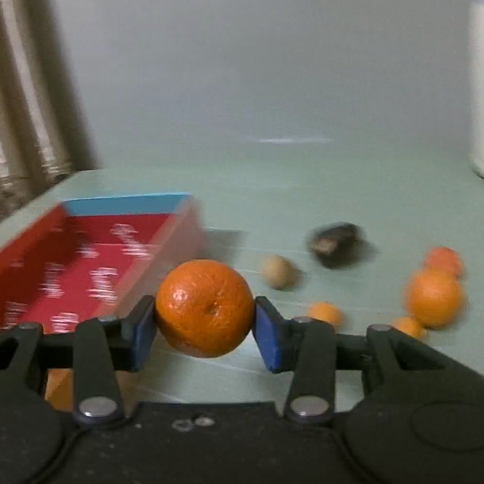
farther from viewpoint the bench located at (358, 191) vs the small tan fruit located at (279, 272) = The bench
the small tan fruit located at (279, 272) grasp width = 3.0 centimeters
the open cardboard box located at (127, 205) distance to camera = 36.4 centimeters
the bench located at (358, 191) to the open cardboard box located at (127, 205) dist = 26.1 centimeters
